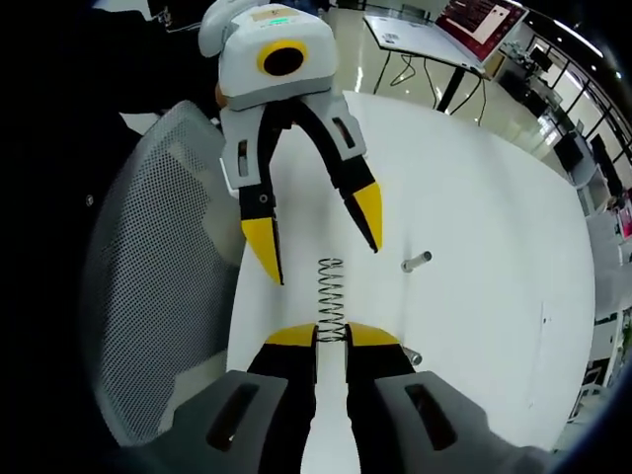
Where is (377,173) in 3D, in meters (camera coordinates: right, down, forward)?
(0.085, -0.094, 0.313)

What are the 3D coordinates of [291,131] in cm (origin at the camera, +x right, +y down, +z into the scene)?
(-5.8, -18.2, 34.2)

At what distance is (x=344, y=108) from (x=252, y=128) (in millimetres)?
67

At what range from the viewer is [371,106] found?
0.379 m

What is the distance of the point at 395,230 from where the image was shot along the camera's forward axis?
27.9 centimetres

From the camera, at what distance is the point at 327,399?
0.646 ft

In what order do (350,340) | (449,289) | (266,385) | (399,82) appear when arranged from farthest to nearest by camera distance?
(399,82), (449,289), (350,340), (266,385)

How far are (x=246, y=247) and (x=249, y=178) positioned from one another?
0.161 metres

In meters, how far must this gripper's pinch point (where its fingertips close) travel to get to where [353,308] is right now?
0.123

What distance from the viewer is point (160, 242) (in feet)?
0.576

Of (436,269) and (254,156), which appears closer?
(254,156)

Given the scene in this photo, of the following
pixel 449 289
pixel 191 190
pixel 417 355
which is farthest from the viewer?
pixel 449 289

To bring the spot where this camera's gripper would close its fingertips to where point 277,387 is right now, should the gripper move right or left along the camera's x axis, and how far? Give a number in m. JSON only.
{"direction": "left", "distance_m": 0.018}

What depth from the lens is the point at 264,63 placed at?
0.258 ft

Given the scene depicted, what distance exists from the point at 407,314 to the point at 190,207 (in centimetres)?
29.8

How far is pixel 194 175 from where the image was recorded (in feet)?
0.678

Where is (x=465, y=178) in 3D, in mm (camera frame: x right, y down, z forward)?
(269, -104, 322)

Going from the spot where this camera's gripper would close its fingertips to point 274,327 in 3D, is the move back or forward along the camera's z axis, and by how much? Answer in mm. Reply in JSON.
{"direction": "forward", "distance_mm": 104}

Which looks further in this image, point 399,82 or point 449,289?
point 399,82

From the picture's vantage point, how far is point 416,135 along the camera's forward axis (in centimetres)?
35.3

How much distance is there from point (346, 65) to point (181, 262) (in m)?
2.187

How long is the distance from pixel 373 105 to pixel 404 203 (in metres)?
0.248

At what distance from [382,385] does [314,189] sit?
0.274 metres

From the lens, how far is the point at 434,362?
21.2 cm

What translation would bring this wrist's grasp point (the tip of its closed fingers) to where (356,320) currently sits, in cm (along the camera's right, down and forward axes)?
(3.6, 4.4, 11.0)

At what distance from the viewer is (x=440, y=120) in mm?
380

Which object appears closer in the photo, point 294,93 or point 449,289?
point 294,93
